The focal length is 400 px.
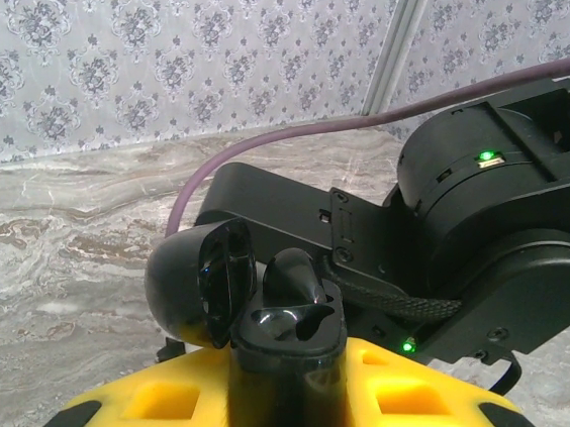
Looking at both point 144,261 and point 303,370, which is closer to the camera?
point 303,370

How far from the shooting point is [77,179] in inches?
20.07

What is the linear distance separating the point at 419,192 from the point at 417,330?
0.173 feet

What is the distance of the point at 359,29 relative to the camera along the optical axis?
783mm

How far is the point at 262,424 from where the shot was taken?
0.209 ft

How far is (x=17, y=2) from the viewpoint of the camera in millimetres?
444

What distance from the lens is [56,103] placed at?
0.528m

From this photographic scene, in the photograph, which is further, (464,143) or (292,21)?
(292,21)

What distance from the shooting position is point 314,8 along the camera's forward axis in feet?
2.272

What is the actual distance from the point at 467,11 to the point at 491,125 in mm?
732

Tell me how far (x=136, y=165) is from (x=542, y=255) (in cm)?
53.9

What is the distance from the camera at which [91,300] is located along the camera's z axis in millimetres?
372

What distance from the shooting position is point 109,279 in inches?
15.58

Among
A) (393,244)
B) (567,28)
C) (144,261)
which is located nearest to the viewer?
(393,244)

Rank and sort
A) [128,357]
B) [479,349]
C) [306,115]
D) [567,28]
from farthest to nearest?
1. [306,115]
2. [567,28]
3. [128,357]
4. [479,349]

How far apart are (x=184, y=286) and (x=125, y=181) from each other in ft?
1.657

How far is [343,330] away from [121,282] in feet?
1.216

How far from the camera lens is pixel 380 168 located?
2.311ft

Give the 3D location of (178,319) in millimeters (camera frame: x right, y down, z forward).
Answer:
(-18, 18, 66)

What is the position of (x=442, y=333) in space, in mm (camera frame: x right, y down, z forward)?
(54, 41, 135)

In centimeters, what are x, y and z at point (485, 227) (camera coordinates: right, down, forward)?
(6.0, 0.4, 11.7)

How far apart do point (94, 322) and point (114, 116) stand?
13.66 inches

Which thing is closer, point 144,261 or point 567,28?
point 144,261
